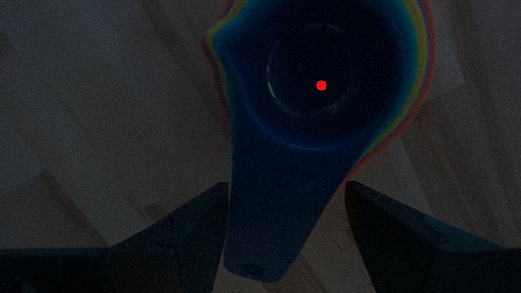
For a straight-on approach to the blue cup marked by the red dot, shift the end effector 0.011 metres to the right and 0.042 metres up.
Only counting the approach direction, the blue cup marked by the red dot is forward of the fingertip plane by 0.009 metres.
